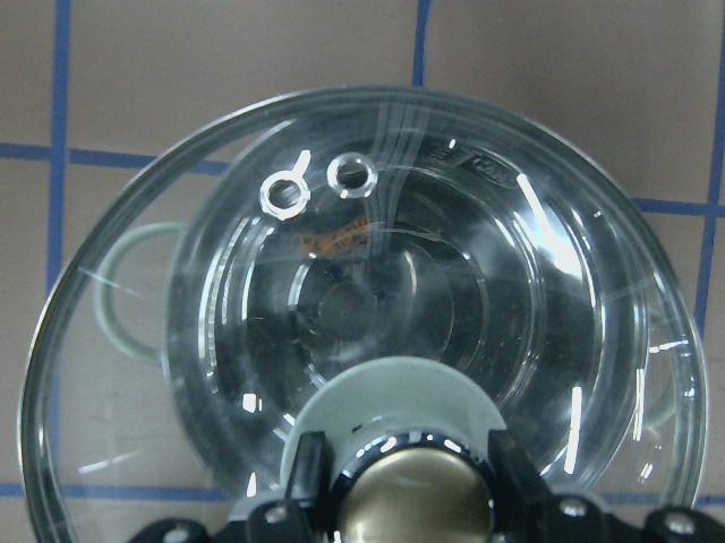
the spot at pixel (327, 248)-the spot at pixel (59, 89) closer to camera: spot at pixel (327, 248)
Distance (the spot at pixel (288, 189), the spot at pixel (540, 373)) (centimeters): 16.3
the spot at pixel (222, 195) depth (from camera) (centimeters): 24.4
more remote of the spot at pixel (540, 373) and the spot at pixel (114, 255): spot at pixel (540, 373)
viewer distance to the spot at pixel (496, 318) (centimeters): 28.8
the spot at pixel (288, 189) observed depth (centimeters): 25.5
